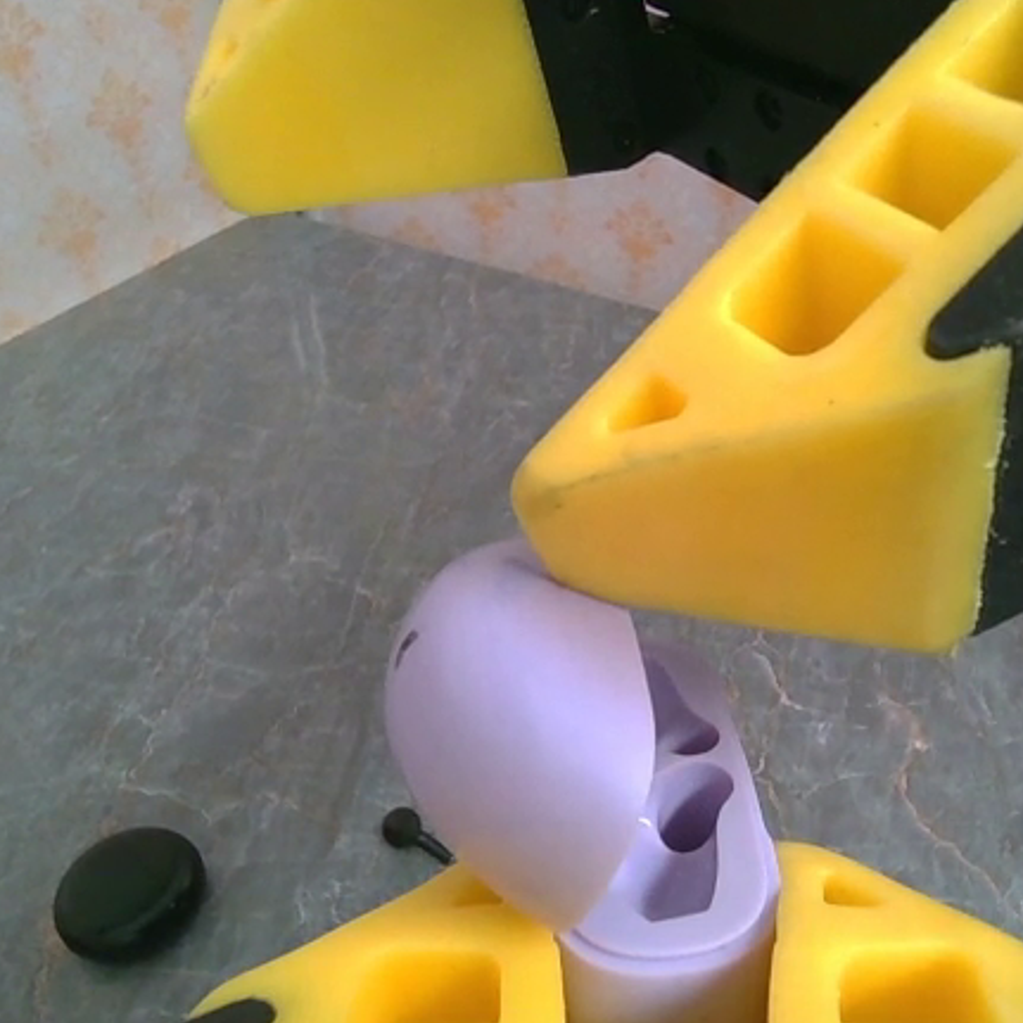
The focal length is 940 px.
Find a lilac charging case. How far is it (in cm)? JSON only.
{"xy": [566, 748], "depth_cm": 6.8}
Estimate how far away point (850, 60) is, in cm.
12.9
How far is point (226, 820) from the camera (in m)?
0.376
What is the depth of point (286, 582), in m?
0.477
